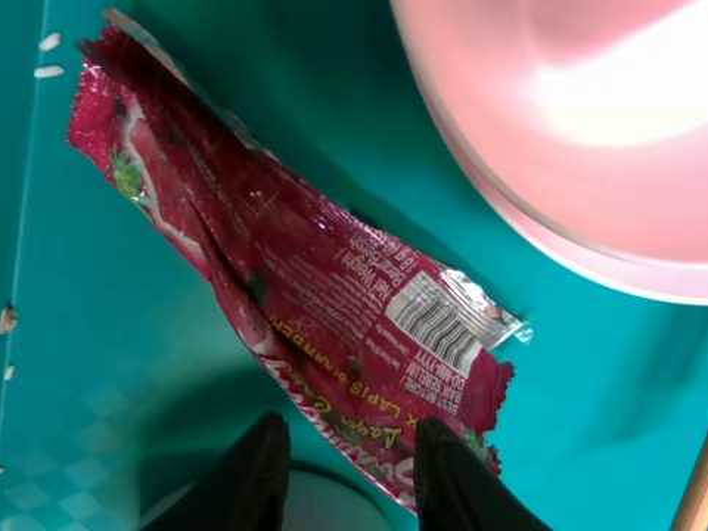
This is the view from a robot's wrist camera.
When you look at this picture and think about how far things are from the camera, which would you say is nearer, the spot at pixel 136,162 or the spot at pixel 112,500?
The spot at pixel 136,162.

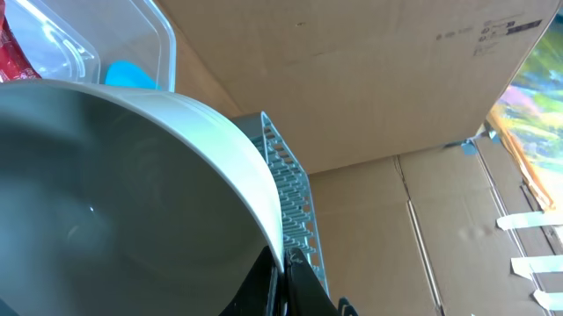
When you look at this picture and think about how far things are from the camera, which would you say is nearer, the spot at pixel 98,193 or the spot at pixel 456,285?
The spot at pixel 98,193.

